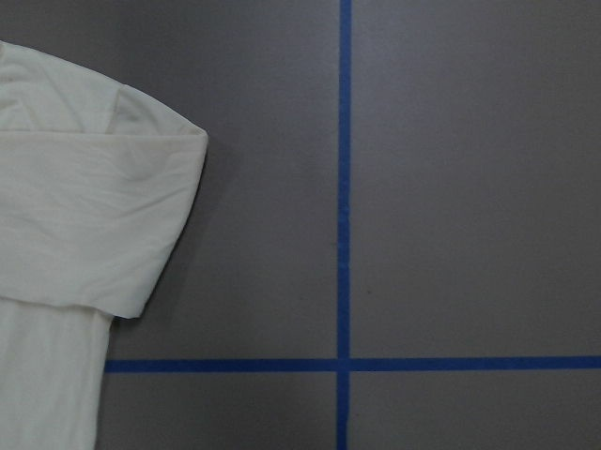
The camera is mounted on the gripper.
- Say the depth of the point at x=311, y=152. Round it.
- It's about 14 inches away.
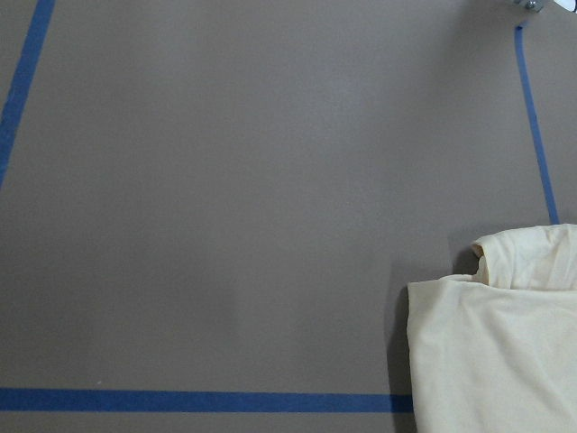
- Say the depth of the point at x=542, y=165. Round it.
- It's about 14 inches away.
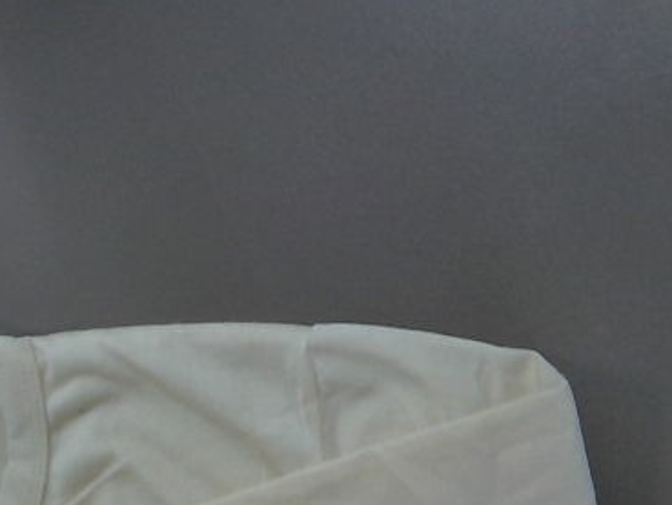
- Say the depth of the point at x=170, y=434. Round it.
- It's about 12 inches away.
